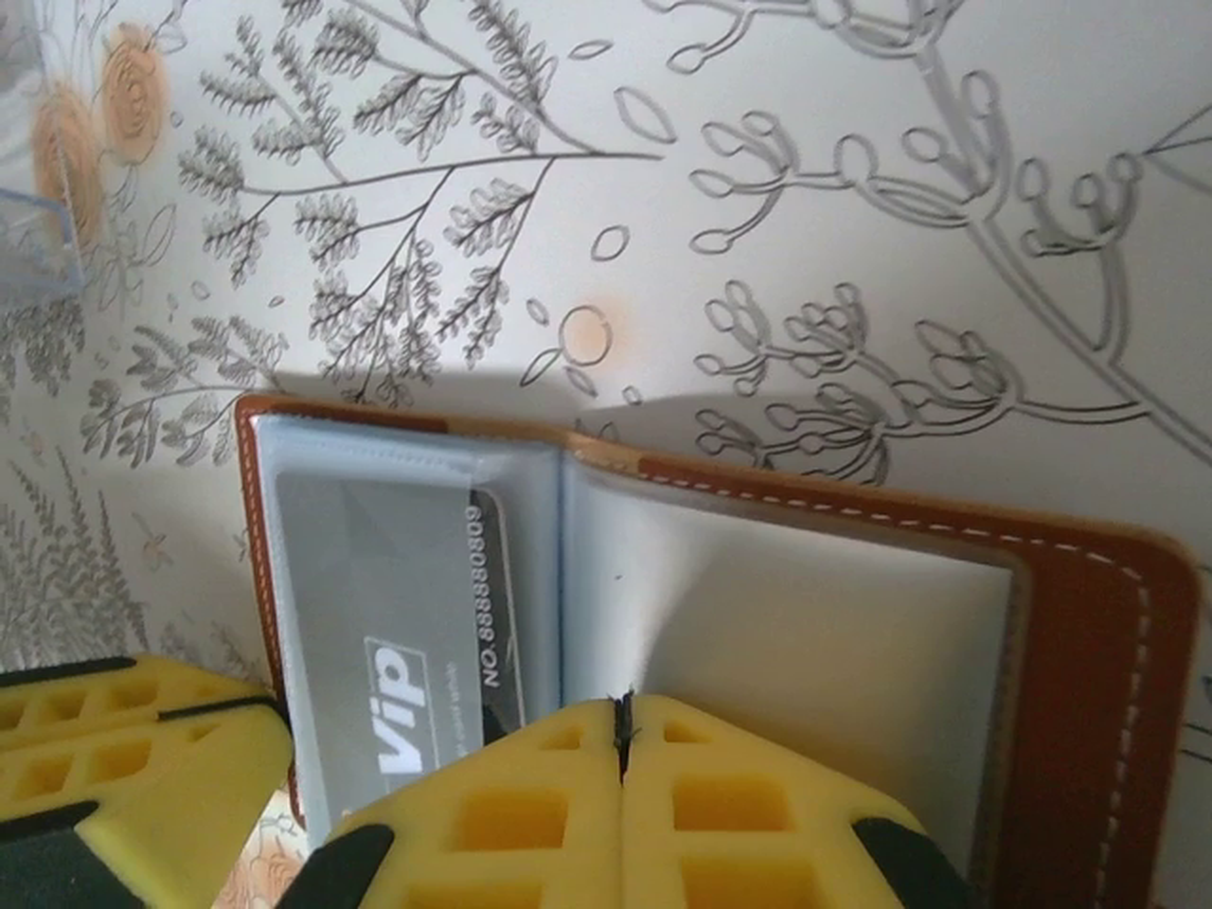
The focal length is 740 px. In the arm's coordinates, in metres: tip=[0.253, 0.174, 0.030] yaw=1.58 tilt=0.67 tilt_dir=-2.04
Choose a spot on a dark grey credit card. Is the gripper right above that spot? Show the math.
Dark grey credit card: pixel (502, 705)
Spot straight below the gripper: (694, 679)
Offset right in the picture ≈ -0.021 m
Offset up in the picture ≈ -0.003 m
Picture right, in the arm's axes = (cos(yaw), sin(yaw)) = (cos(1.58), sin(1.58)) = (-0.009, 1.000)
Picture up, in the arm's axes = (-sin(yaw), cos(yaw)) = (-1.000, -0.009)
Move = offset right × picture right + offset up × picture up = -0.021 × (-0.009, 1.000) + (-0.003) × (-1.000, -0.009) = (0.003, -0.021) m
New position = tip + move = (0.253, 0.174) + (0.003, -0.021) = (0.256, 0.153) m
Length of the move = √(0.003² + (-0.021)²) = 0.021 m
Lined up (within 0.02 m)? 0.021 ≥ 0.02, so no
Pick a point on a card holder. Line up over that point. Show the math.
Card holder: pixel (981, 661)
Spot straight below the gripper: (694, 679)
Offset right in the picture ≈ 0.040 m
Offset up in the picture ≈ 0.018 m
Picture right, in the arm's axes = (cos(yaw), sin(yaw)) = (cos(1.58), sin(1.58)) = (-0.009, 1.000)
Picture up, in the arm's axes = (-sin(yaw), cos(yaw)) = (-1.000, -0.009)
Move = offset right × picture right + offset up × picture up = 0.040 × (-0.009, 1.000) + 0.018 × (-1.000, -0.009) = (-0.018, 0.040) m
New position = tip + move = (0.253, 0.174) + (-0.018, 0.040) = (0.235, 0.214) m
Length of the move = √((-0.018)² + 0.040²) = 0.044 m
Lined up before moving (within 0.02 m)? 0.044 ≥ 0.02, so no
